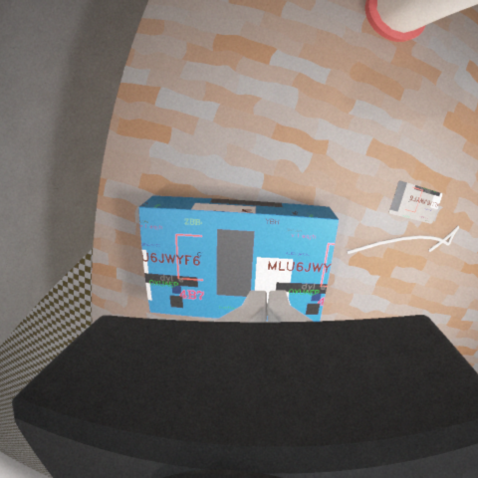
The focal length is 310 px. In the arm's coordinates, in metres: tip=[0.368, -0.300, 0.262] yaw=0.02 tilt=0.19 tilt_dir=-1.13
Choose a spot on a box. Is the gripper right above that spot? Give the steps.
Box: pixel (234, 253)
Going straight down, the gripper lands at: (262, 183)
Gap right in the image: about -0.041 m
Gap up in the image: about -0.077 m
Image right, in the arm's axes = (cos(yaw), sin(yaw)) = (cos(0.02), sin(0.02)) = (1.000, 0.020)
Image up, in the arm's axes = (-sin(yaw), cos(yaw)) = (-0.020, 1.000)
Move = gap right * image right + gap up * image up = -0.041 * (1.000, 0.020) + (-0.077) * (-0.020, 1.000) = (-0.039, -0.078) m
Goal = tip + move = (0.368, -0.300) + (-0.039, -0.078) = (0.329, -0.378) m
Length of the move = sqrt((-0.039)^2 + (-0.078)^2) = 0.087 m
Lined up (within 0.02 m)? 0.087 >= 0.02, so no
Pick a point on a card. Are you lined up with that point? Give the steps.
Card: pixel (415, 202)
Going straight down, the gripper lands at: (262, 183)
Gap right in the image: about 0.238 m
Gap up in the image: about -0.033 m
Image right, in the arm's axes = (cos(yaw), sin(yaw)) = (cos(0.02), sin(0.02)) = (1.000, 0.020)
Image up, in the arm's axes = (-sin(yaw), cos(yaw)) = (-0.020, 1.000)
Move = gap right * image right + gap up * image up = 0.238 * (1.000, 0.020) + (-0.033) * (-0.020, 1.000) = (0.239, -0.028) m
Goal = tip + move = (0.368, -0.300) + (0.239, -0.028) = (0.607, -0.328) m
Length of the move = sqrt(0.239^2 + (-0.028)^2) = 0.241 m
Lined up (within 0.02 m)? 0.241 >= 0.02, so no
